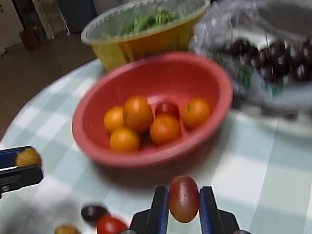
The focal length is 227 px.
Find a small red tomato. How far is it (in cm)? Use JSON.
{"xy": [183, 198], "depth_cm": 11.6}
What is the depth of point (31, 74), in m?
1.852
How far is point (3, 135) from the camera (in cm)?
130.0
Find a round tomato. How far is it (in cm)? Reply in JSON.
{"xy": [110, 226], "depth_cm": 19.2}
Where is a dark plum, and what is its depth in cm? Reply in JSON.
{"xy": [93, 211], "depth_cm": 21.0}
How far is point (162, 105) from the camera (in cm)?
29.2
